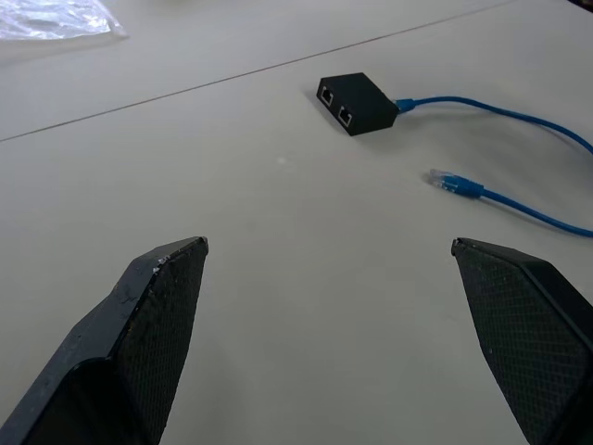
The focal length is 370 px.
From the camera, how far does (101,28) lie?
0.944 ft

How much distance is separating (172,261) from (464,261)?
72mm

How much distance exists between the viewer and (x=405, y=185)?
0.25 m

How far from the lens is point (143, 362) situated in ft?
0.21

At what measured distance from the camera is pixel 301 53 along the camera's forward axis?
1.079 feet

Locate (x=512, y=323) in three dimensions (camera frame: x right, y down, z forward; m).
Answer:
(0.044, 0.020, 0.074)

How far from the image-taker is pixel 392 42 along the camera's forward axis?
37.5 cm

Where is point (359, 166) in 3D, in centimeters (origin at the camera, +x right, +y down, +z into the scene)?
(4.3, -4.1, 25.3)

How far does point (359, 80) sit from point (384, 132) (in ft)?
0.15

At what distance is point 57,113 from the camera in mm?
231

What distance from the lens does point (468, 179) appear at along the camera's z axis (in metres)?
0.27

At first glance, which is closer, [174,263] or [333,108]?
[174,263]

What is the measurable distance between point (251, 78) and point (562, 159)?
0.875ft

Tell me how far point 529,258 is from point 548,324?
1.7 cm

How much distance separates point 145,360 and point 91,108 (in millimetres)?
229

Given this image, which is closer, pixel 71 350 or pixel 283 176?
pixel 71 350

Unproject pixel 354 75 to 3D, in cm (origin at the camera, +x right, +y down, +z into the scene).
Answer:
(4.6, -12.0, 29.0)

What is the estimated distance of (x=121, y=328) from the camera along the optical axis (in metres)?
0.06

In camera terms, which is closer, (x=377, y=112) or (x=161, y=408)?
(x=161, y=408)

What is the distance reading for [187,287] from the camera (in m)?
0.09

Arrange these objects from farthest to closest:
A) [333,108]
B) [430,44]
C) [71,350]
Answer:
[430,44] > [333,108] > [71,350]

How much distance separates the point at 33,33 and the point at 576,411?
1.176ft

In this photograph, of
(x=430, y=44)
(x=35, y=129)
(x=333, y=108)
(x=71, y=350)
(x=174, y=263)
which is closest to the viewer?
(x=71, y=350)
